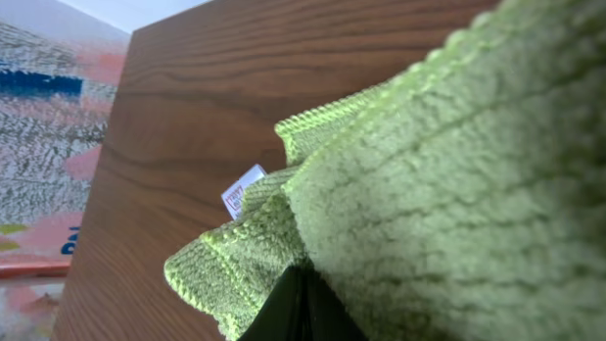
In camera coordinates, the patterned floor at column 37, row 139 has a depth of fifty centimetres.
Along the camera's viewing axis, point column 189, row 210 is twenty-one centimetres out.
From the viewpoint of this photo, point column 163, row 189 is twenty-four centimetres away.
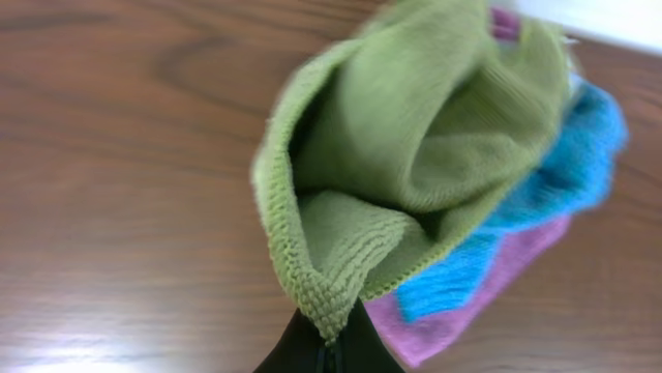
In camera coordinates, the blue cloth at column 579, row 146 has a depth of twenty centimetres.
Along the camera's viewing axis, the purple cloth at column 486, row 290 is twenty-five centimetres out.
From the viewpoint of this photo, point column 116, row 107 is twenty-two centimetres away.
